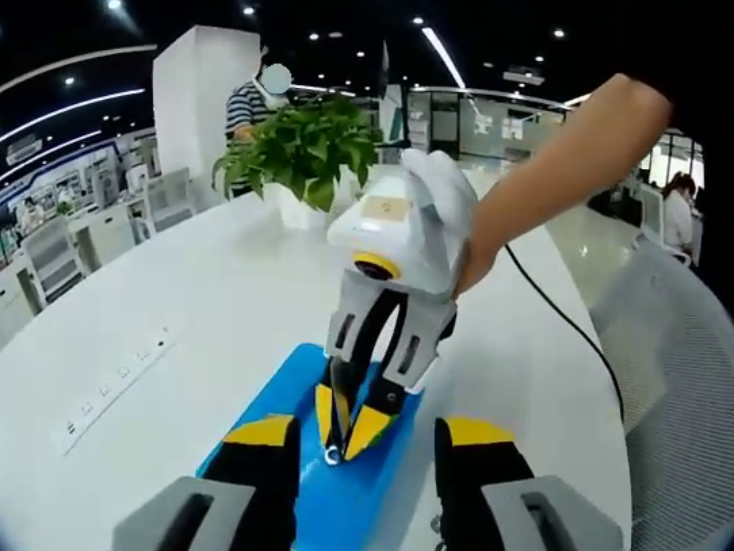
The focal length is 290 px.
I want to know how far the spot at (500, 85) is from the spot at (469, 131). Use metres. 1.334 metres
I want to know how far the spot at (263, 344) is from the spot at (194, 337). Use metres. 0.114 metres
I want to know how far the spot at (601, 312) is from the spot at (565, 159). Use metres. 0.314 metres
Out of the spot at (263, 344) and the spot at (500, 85), which is closer in? the spot at (263, 344)
Need depth of the spot at (260, 244) from the camera. Use metres. 0.631 metres
So how far away from us is the spot at (194, 337) in this picture? Use metres. 0.345 metres
Tell me the distance from the viewpoint to the spot at (469, 131). Use metres. 5.430 metres
The spot at (601, 312) or the spot at (565, 159): which one is farther away from the camera? the spot at (601, 312)
